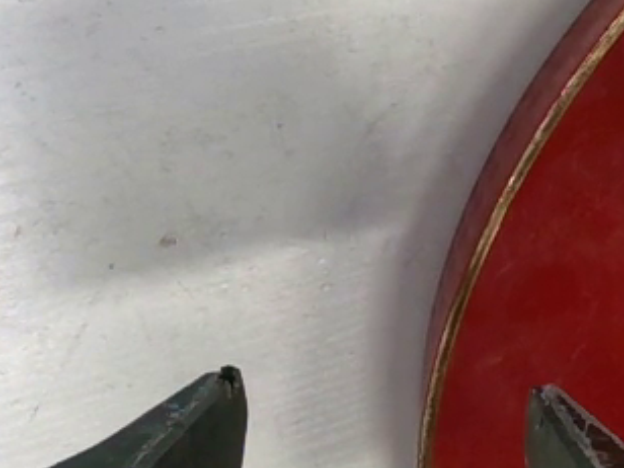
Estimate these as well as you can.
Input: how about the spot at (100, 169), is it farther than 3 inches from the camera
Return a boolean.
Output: true
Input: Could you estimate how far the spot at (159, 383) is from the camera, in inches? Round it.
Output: 8 inches
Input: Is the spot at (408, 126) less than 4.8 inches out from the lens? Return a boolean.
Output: false
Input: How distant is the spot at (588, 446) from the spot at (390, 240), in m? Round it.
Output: 0.09 metres
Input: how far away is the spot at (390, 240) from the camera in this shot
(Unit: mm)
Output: 189 millimetres
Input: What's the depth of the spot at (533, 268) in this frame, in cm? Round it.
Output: 20 centimetres
